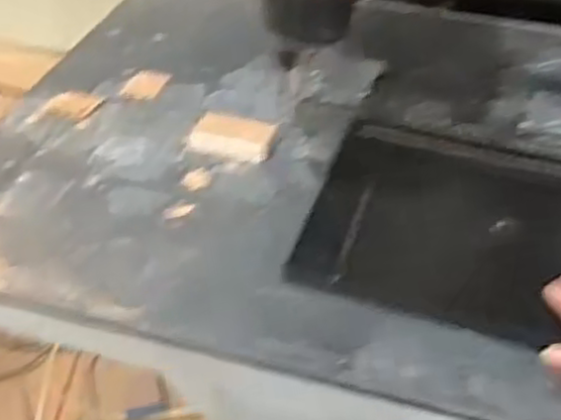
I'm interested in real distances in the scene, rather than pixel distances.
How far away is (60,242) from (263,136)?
0.20 m

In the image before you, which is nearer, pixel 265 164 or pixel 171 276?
pixel 171 276

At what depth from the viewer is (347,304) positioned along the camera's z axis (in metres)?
0.50

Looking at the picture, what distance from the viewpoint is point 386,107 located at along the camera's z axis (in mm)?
675

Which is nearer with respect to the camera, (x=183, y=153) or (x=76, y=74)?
(x=183, y=153)

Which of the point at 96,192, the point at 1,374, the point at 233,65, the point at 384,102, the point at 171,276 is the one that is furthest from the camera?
the point at 1,374

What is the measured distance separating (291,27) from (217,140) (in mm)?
156

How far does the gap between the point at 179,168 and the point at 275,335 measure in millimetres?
197

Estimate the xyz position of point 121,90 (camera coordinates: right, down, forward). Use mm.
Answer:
(-158, -118, 705)

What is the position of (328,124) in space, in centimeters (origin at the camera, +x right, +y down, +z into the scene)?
(4.5, -8.0, 66.7)

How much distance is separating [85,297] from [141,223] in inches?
3.47

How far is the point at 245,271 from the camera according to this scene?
0.52 metres

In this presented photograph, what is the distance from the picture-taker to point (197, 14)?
2.765ft

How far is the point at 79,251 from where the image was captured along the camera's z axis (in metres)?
0.54

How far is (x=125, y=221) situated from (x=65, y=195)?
0.06m

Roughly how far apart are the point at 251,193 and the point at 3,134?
249 mm

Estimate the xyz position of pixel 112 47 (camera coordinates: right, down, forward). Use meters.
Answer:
(-0.182, -0.176, 0.768)

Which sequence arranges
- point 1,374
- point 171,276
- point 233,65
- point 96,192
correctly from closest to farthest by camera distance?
point 171,276, point 96,192, point 233,65, point 1,374

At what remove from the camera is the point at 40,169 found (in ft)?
2.04

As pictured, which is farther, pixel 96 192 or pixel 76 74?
pixel 76 74

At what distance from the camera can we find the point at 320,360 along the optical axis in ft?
1.56

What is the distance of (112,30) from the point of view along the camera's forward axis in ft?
2.64

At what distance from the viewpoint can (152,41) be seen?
792 millimetres
